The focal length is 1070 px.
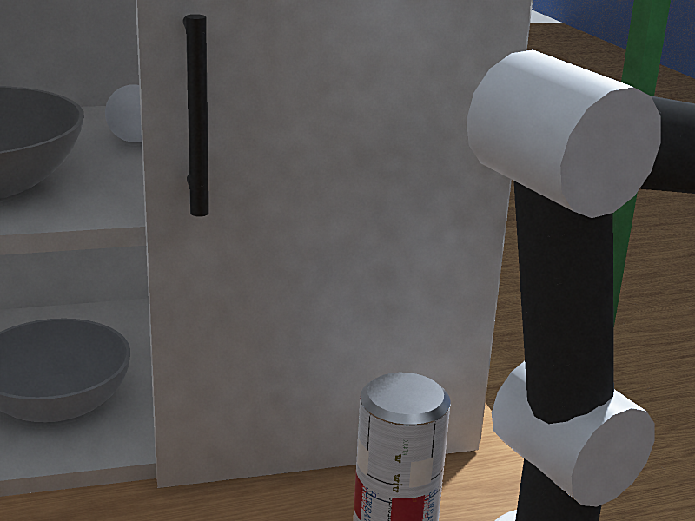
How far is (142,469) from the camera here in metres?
0.755

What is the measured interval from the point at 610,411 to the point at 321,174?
8.97 inches

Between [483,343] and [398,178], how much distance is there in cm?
14.8

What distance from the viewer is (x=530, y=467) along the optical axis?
0.627m

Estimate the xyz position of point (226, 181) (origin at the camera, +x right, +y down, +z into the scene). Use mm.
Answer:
(-74, -48, 660)

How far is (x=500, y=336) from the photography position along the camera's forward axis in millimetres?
2712

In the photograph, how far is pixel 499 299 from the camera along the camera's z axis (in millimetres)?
2895

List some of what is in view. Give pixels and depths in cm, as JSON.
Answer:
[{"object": "bowl", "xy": [59, 368], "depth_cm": 84.8}]

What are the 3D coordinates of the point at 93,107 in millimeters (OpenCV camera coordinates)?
(-209, -126, 883)

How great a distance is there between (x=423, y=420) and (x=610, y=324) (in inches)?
4.68

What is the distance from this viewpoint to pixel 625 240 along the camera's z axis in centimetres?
225.6

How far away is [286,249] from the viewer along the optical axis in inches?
27.19

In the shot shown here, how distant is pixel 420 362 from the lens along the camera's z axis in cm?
75.6

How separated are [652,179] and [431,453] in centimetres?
20.1

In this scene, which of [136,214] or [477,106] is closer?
[477,106]

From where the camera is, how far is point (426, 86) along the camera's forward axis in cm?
66.5

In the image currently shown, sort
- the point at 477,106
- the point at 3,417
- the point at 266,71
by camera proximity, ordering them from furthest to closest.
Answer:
the point at 3,417 → the point at 266,71 → the point at 477,106

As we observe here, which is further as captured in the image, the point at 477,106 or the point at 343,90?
the point at 343,90
